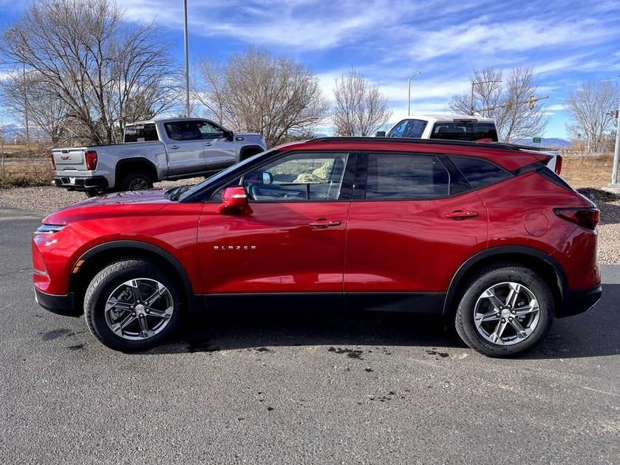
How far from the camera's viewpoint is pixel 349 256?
374 centimetres

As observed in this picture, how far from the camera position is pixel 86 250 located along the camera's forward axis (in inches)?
145

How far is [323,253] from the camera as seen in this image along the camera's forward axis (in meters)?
3.73

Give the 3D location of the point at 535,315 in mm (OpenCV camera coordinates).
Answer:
(1766, 649, 3785)

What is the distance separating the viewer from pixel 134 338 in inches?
150

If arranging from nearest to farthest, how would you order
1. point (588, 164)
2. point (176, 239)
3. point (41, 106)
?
point (176, 239)
point (41, 106)
point (588, 164)

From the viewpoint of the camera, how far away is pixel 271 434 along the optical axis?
9.21ft

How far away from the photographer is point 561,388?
3.39 meters

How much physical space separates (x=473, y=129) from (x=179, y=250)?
7.45 metres

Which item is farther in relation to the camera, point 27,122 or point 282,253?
point 27,122

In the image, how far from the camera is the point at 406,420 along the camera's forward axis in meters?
2.97

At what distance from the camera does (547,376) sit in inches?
140

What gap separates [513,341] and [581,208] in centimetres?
117

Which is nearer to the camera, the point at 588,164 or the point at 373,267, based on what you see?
the point at 373,267

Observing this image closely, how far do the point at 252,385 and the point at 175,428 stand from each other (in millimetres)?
654

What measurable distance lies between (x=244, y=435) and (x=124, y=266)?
1.67 metres

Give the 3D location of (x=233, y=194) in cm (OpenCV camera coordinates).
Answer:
(-58, -29, 362)

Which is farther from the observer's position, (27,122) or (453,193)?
(27,122)

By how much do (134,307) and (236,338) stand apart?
902 millimetres

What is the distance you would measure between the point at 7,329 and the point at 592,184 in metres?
20.1

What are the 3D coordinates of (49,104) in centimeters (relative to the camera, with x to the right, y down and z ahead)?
(-952, -468, 1757)

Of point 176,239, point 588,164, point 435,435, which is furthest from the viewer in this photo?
point 588,164

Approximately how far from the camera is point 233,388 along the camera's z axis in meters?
3.31
